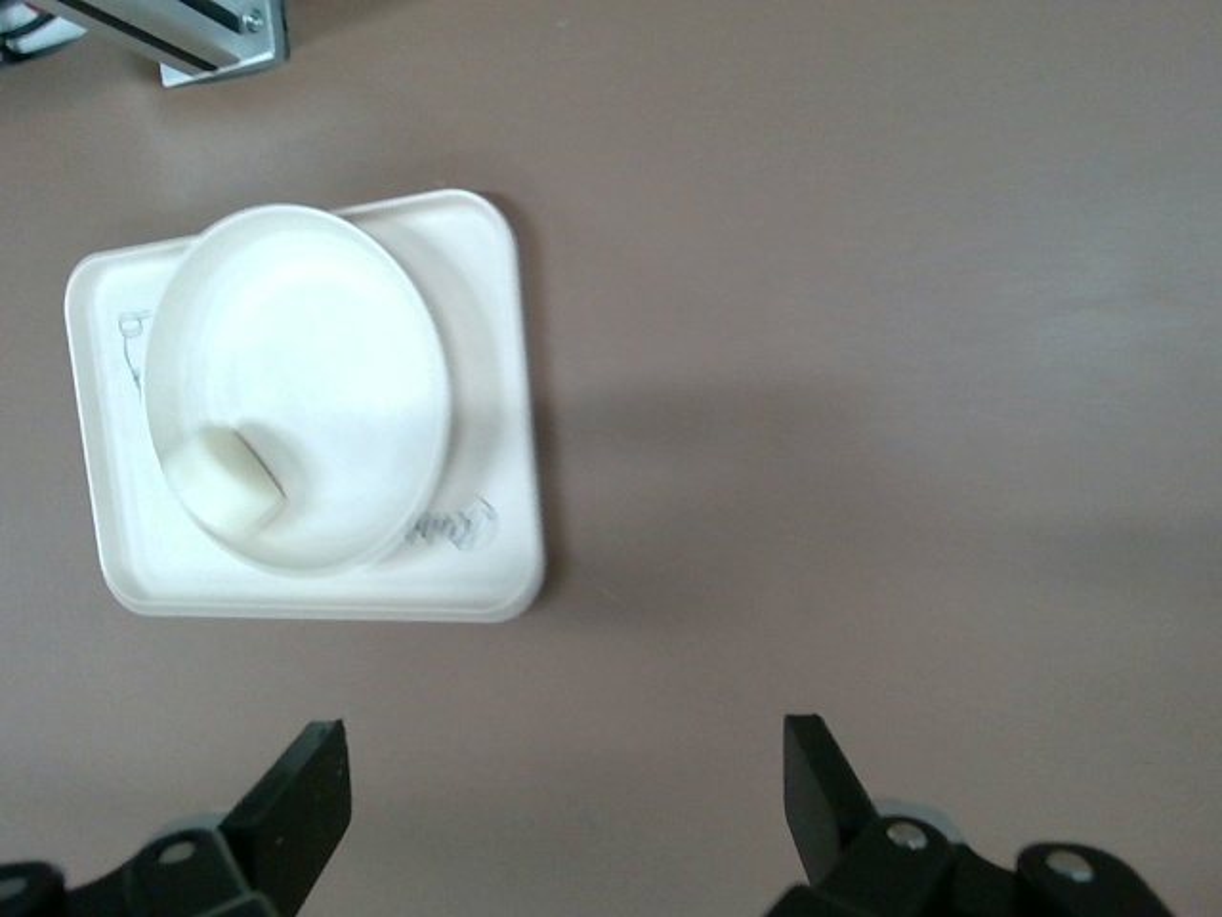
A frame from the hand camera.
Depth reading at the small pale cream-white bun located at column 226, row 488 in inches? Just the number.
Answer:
16.3
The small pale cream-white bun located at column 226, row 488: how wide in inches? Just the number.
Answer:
2.0
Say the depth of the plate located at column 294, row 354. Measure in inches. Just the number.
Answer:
16.3
